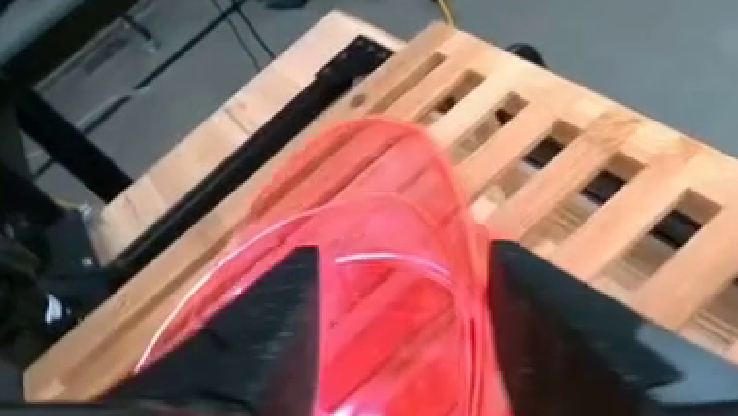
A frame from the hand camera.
Check whether the distance from the camera to the point at (637, 397) is below 1 inch. Write 1 for yes and 0 for no.

0

In terms of depth, which comes first from the camera: the point at (692, 366) or the point at (290, 10)?

point at (692, 366)

Next, the distance between the point at (637, 397) and the point at (459, 251). Use inches. No need to be exact. Leave out the unit.

5

Depth reading at the point at (284, 348) (inches)? No need to be exact. Leave out the unit.

3

how far is it the point at (290, 10) to the point at (284, 348)
Use inches. No need to be exact. Leave out the unit.

99

Depth of the point at (183, 273) from the viewer (inches)? No need to be exact. Leave out the unit.

11

What's farther from the viewpoint: the point at (158, 61) or the point at (459, 251)?

point at (158, 61)

Give an estimate of the distance between the point at (692, 366) and the point at (183, 273). Use inches. No need to be exact. Leave out the unit.

9

